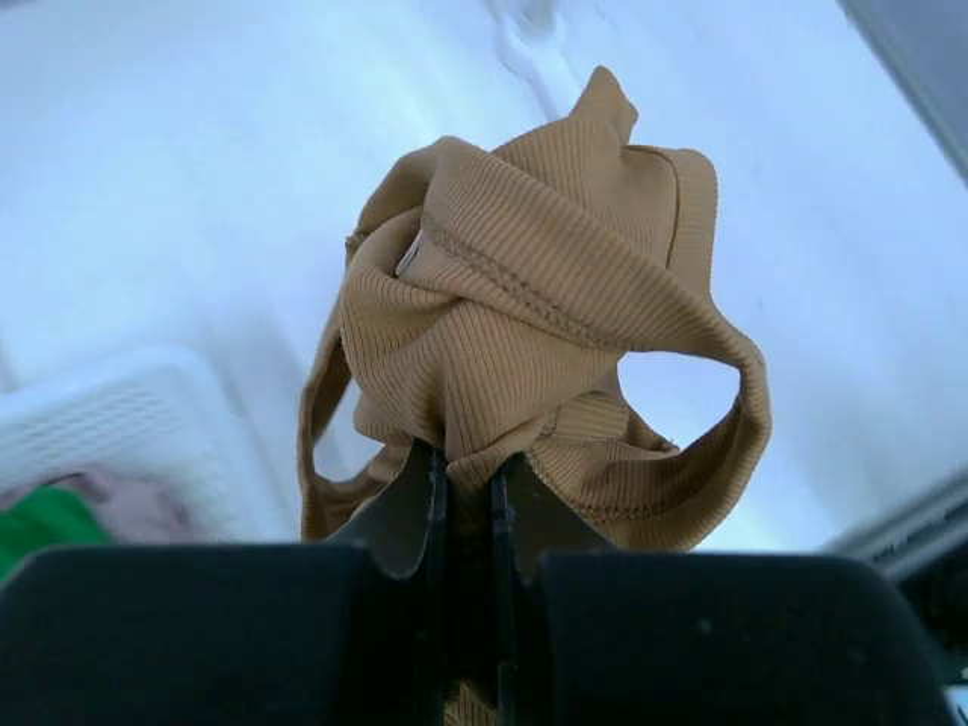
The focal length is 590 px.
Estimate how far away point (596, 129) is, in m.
0.129
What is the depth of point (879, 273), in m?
0.515
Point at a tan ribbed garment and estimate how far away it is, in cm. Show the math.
Location: (563, 260)
Endpoints: (337, 300), (717, 311)
Size in the image = √((717 - 337)² + (311 - 300)²) = 380 px
Actual size ≈ 7.8 cm
Distance from the camera = focal length × actual size / size in the image = 590 × 7.8 / 380 = 12.1 cm
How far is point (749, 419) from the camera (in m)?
0.129
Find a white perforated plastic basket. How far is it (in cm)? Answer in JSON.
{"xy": [145, 415], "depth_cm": 38.2}
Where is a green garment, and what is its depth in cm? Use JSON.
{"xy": [52, 518], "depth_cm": 34.7}
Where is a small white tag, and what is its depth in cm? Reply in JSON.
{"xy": [412, 253], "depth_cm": 13.0}
